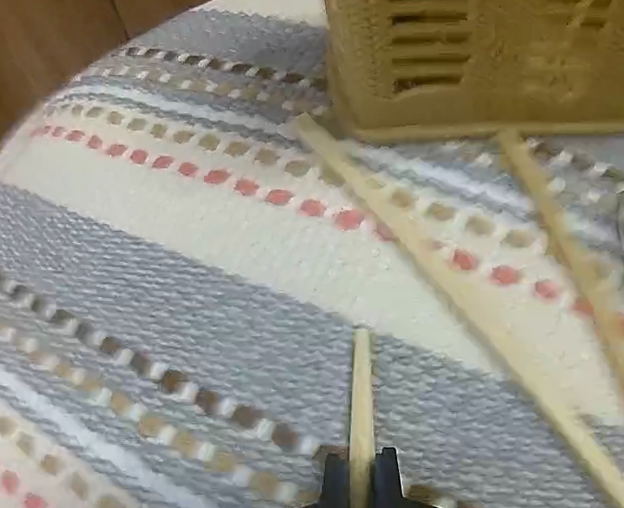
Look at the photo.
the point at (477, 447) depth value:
11.1 cm.
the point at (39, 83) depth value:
44.6 cm.
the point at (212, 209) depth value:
16.0 cm.
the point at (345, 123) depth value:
16.4 cm.
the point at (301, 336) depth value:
13.3 cm.
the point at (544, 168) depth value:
15.0 cm.
